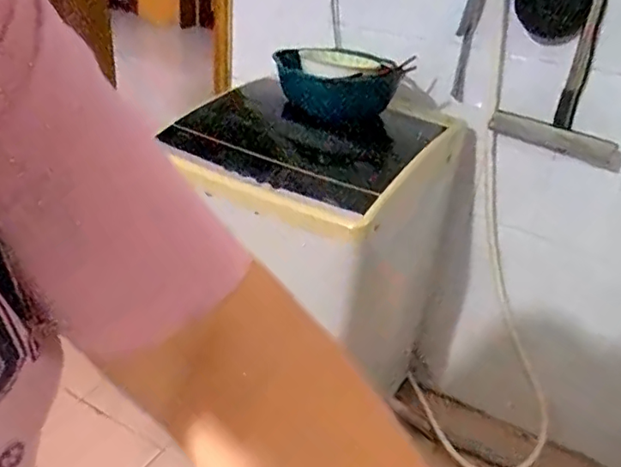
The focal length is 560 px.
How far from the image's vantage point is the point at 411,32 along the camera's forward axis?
1.218 metres

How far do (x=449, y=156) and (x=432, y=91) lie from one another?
0.145 meters

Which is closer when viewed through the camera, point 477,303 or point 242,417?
point 242,417

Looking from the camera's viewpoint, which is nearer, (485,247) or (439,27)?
(439,27)

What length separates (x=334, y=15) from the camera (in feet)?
4.190

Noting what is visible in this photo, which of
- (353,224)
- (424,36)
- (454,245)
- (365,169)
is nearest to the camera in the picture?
(353,224)

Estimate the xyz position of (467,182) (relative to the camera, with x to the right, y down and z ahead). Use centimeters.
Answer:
(35.0, -11.3, 125.3)

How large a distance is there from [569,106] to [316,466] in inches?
43.77

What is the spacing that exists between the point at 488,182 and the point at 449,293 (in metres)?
0.285

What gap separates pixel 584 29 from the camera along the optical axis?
106.4 centimetres

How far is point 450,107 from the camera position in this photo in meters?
1.213

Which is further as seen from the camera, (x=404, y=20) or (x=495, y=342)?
(x=495, y=342)

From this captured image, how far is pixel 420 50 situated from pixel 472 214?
1.260 feet

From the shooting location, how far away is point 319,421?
0.234 meters

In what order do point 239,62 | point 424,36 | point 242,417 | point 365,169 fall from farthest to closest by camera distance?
point 239,62 → point 424,36 → point 365,169 → point 242,417

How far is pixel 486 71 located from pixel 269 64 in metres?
0.545

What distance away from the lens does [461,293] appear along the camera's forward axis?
1362mm

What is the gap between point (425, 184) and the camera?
4.205 ft

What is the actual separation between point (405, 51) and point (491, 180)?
1.124 feet

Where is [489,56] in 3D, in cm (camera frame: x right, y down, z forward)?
(36.3, -36.0, 114.5)

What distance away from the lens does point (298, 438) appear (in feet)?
0.751

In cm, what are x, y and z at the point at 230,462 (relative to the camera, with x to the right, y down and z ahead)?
(-3.3, 9.4, 23.1)

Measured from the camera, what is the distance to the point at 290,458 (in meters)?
0.225
